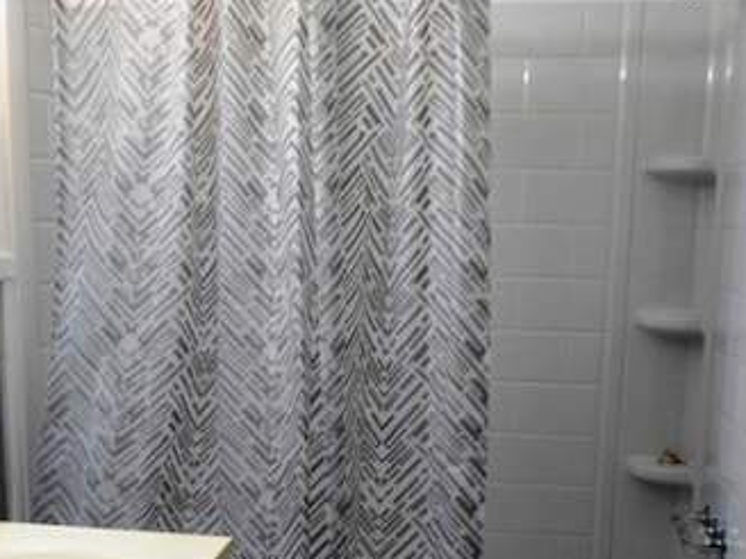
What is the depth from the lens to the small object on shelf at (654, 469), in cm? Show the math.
Edge pixels: (623, 466), (693, 476)
True size across the view ≈ 18.1 cm
Size in pixels = √((693 - 623)² + (476 - 466)²) = 71 px
Focal length ≈ 1090 px
Distance = focal length × true size / size in pixels = 1090 × 18.1 / 71 = 277.9 cm
